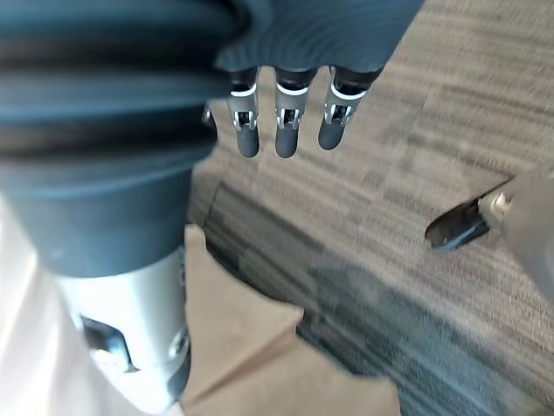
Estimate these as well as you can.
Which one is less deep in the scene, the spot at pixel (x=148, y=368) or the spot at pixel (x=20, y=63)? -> The spot at pixel (x=20, y=63), I think.
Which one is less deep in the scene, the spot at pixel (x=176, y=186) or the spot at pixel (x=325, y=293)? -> The spot at pixel (x=176, y=186), I think.
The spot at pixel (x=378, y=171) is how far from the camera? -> 0.58m or so.
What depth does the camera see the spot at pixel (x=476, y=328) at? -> Approximately 0.47m.
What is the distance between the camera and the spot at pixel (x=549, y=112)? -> Maybe 0.44m.
